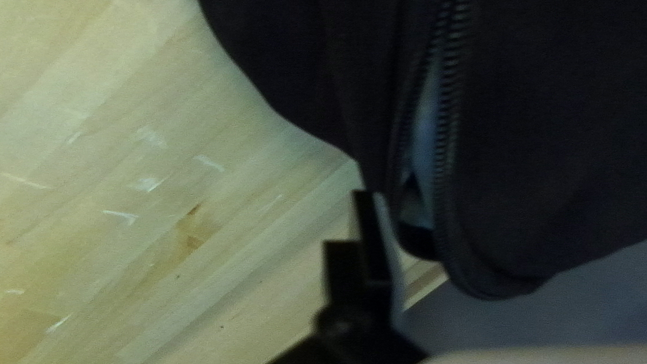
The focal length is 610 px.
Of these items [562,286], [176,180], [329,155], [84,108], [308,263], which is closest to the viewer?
[84,108]

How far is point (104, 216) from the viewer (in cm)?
29.4

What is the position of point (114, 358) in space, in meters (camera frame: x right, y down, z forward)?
(-0.139, 0.117, 0.390)

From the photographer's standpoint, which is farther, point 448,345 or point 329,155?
point 448,345

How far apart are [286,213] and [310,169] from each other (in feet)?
0.120

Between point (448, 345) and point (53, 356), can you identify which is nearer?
point (53, 356)

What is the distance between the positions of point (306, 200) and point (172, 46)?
0.468 ft

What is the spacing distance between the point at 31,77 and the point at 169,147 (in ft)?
0.234

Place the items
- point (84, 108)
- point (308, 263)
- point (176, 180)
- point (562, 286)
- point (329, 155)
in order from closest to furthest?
1. point (84, 108)
2. point (176, 180)
3. point (329, 155)
4. point (308, 263)
5. point (562, 286)

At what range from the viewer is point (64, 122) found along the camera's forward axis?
0.807 feet

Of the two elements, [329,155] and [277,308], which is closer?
[329,155]

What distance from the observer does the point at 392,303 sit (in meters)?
0.110

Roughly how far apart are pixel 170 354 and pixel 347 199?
0.561 feet

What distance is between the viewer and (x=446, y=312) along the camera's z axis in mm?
707

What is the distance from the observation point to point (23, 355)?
343 millimetres

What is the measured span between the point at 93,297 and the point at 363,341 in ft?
0.902

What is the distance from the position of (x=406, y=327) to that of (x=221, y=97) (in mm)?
516

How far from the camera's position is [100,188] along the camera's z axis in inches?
11.02

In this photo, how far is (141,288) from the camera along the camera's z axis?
34.8cm

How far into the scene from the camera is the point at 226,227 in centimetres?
34.5

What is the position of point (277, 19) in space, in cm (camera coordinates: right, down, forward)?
(-1.7, -6.0, 22.5)

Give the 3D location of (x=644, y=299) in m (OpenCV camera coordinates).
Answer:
(0.330, 0.122, 0.624)

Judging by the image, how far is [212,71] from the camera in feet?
0.861
